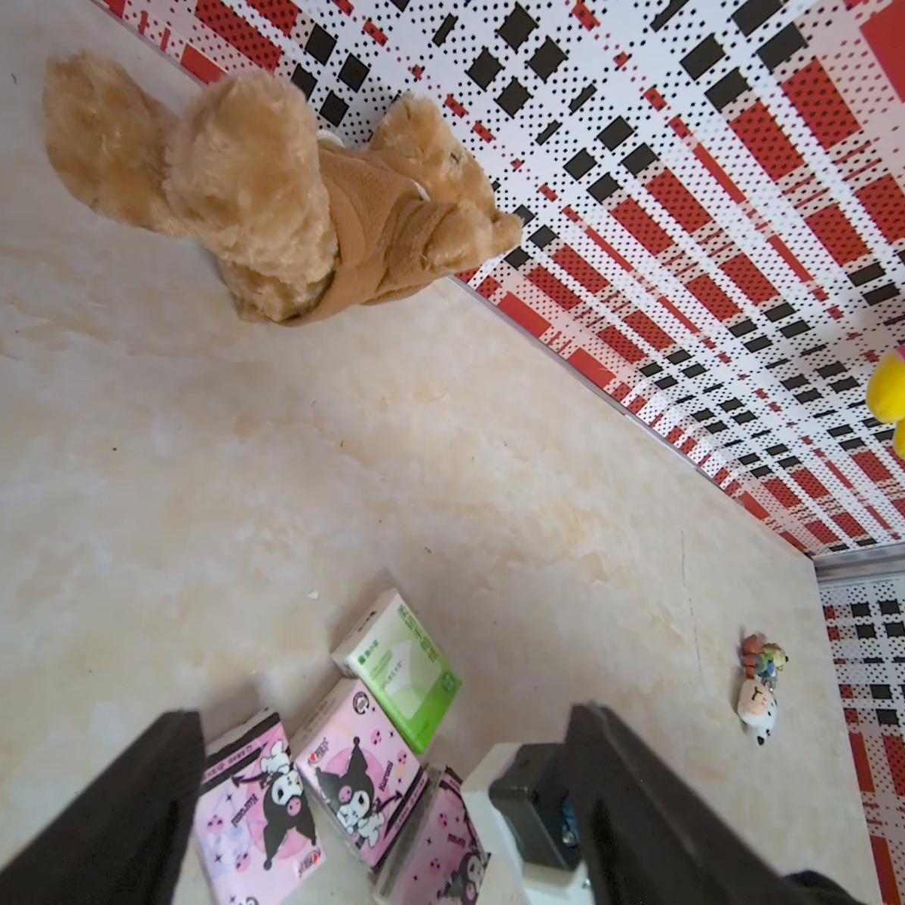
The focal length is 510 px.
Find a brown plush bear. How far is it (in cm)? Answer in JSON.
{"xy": [327, 228], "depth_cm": 27.9}
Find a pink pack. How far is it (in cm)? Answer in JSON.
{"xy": [357, 762], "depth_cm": 27.9}
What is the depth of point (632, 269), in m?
0.511
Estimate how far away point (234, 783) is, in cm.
24.3
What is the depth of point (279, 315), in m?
0.340
